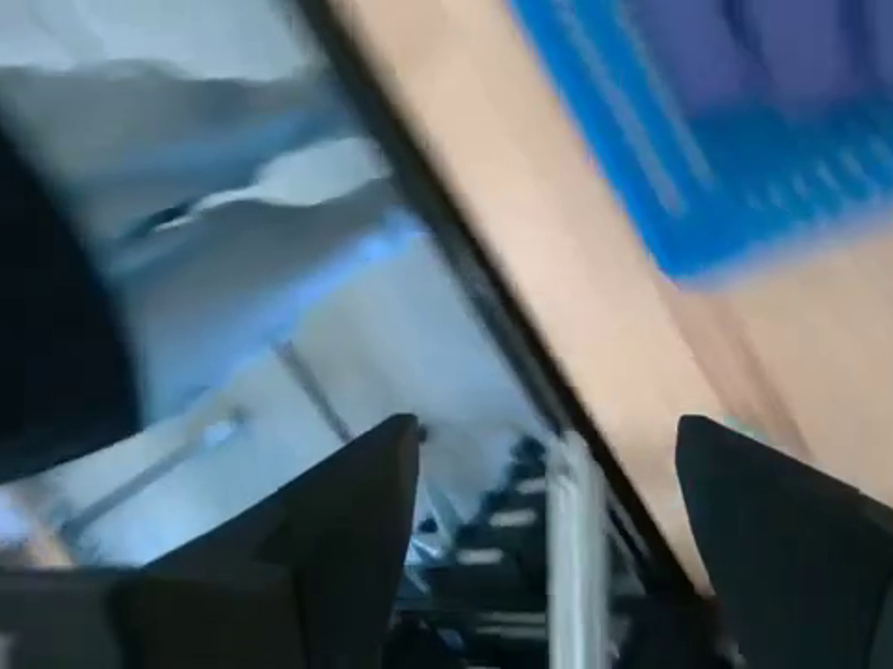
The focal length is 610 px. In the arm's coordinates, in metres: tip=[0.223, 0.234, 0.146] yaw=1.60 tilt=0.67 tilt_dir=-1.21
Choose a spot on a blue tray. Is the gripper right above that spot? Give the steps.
Blue tray: pixel (737, 179)
Where the gripper would land: (739, 248)
Gap right in the picture ≈ -0.011 m
Gap up in the picture ≈ 0.013 m
Picture right, in the arm's axes = (cos(yaw), sin(yaw)) = (cos(1.60), sin(1.60)) = (-0.029, 1.000)
Picture up, in the arm's axes = (-sin(yaw), cos(yaw)) = (-1.000, -0.029)
Move = gap right * picture right + gap up * picture up = -0.011 * (-0.029, 1.000) + 0.013 * (-1.000, -0.029) = (-0.013, -0.011) m
Goal = tip + move = (0.223, 0.234) + (-0.013, -0.011) = (0.210, 0.223) m
Length of the move = sqrt((-0.013)^2 + (-0.011)^2) = 0.017 m
Lined up (within 0.02 m)? 0.017 < 0.02, so yes
